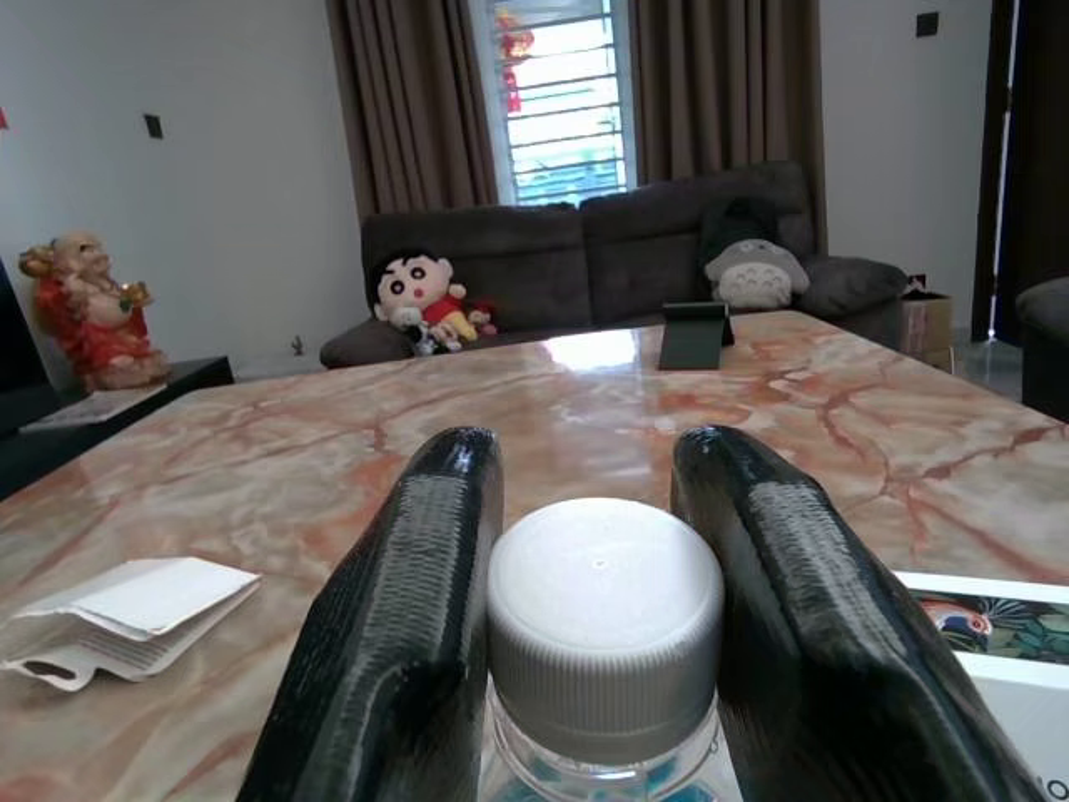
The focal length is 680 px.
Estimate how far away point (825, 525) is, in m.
0.066
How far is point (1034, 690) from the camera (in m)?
0.221
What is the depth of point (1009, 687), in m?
0.224
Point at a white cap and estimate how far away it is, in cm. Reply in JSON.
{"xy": [607, 588], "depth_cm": 7.5}
